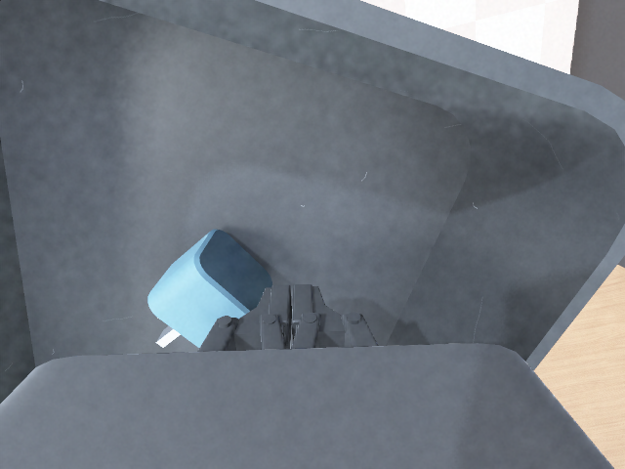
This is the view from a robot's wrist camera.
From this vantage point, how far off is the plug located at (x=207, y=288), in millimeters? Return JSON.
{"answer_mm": 111}
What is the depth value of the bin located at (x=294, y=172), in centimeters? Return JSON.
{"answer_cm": 13.3}
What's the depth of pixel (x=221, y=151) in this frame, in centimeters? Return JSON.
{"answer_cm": 12.8}
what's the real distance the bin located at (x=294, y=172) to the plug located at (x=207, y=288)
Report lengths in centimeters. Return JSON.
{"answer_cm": 6.2}
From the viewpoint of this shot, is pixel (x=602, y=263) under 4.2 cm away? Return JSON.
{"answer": false}
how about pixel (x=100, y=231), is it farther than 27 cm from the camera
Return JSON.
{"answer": false}
